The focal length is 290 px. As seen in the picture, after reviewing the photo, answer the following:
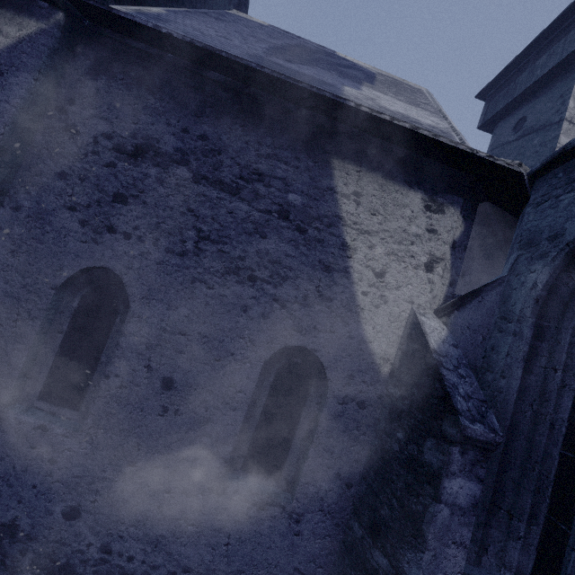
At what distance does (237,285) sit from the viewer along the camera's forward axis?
3957mm

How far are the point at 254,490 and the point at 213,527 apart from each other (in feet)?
2.25

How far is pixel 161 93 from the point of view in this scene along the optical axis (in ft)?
13.3

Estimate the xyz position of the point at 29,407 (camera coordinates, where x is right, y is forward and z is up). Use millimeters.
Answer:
(-3469, 3861, -1611)

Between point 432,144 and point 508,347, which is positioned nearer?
point 508,347

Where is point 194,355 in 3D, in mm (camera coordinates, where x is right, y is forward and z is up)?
(-1248, 3859, -911)

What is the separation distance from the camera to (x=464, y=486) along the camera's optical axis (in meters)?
3.08

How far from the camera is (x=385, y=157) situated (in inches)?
166

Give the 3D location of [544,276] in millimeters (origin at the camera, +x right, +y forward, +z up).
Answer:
(3001, 3352, 131)

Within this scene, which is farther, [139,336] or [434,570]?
[139,336]

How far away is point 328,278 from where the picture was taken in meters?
4.05

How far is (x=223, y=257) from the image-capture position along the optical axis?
3967 mm

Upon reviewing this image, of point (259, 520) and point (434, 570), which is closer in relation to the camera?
point (434, 570)

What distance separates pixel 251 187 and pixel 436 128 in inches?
139

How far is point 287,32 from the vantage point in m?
8.09

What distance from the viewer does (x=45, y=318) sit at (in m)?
3.80

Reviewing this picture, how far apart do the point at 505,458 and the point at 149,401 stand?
4.29 m

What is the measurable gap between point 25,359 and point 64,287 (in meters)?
1.01

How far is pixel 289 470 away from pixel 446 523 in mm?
1937

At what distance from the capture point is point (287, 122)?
4.15 m

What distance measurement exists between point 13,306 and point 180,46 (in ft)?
13.2
